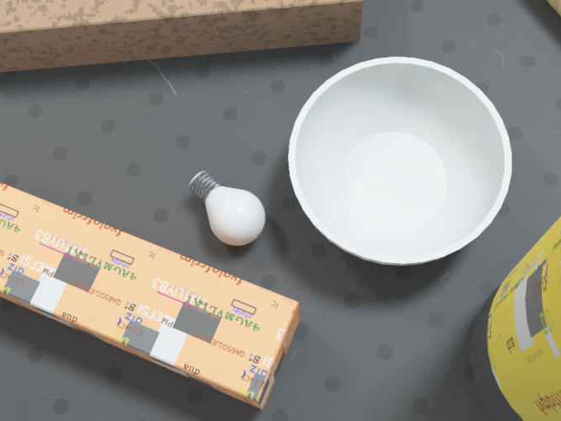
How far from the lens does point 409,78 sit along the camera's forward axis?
1.350 feet

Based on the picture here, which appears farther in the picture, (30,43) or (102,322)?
(30,43)

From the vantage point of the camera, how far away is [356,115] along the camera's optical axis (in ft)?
1.385

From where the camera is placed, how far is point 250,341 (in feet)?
1.195

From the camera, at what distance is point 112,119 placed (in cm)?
44.0

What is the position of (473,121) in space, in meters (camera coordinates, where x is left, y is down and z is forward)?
(-0.089, -0.041, 0.407)

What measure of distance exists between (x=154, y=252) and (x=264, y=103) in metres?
0.106

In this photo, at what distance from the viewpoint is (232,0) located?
41.2 cm

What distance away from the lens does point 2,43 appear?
42.2 cm

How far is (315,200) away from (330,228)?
0.053 ft

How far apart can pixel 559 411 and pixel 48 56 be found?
29.4 cm

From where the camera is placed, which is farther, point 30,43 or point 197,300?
point 30,43

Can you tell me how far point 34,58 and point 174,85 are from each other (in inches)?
2.87

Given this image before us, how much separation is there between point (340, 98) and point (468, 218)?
0.082m

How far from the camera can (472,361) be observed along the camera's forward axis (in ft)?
1.294

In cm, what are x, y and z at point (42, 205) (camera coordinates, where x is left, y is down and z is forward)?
(10.7, -0.2, 38.6)

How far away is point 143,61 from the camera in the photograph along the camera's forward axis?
0.450 metres

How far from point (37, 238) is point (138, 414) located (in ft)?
0.305

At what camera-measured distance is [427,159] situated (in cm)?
42.3

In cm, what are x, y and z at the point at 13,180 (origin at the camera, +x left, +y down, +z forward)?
(13.4, -1.5, 43.3)
